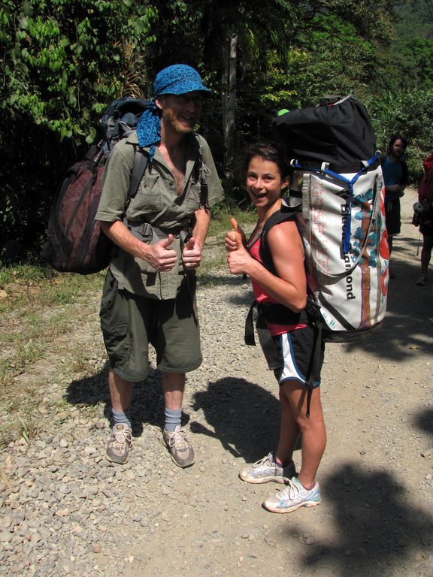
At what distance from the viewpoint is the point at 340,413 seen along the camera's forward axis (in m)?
3.78

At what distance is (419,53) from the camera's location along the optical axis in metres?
33.9

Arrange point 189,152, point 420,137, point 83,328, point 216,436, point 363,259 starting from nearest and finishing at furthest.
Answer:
point 363,259 < point 189,152 < point 216,436 < point 83,328 < point 420,137

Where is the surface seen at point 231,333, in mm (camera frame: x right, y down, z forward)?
(141, 430, 5176)

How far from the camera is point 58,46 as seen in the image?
6.21 meters

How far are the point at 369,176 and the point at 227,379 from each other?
241 cm

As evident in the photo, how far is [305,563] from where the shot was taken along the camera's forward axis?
2535mm

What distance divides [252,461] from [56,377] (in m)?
1.81

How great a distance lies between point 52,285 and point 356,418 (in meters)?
4.44

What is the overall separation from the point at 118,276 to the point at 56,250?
42 cm

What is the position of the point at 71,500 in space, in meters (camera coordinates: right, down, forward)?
(-0.79, 1.15, 2.92)

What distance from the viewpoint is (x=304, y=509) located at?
2863 millimetres

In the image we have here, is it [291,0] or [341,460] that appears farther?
[291,0]

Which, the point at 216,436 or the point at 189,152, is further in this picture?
the point at 216,436

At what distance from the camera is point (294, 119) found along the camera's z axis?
227 centimetres

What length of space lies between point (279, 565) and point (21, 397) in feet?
7.57

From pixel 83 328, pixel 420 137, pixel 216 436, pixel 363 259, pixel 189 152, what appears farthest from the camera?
pixel 420 137

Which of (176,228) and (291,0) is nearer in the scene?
(176,228)

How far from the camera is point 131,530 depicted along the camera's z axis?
9.02ft

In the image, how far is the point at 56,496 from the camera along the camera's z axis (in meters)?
2.94

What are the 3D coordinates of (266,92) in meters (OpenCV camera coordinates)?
(1.52, -5.96, 16.33)

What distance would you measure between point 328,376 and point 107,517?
2177 mm

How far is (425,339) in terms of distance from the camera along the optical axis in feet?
16.4
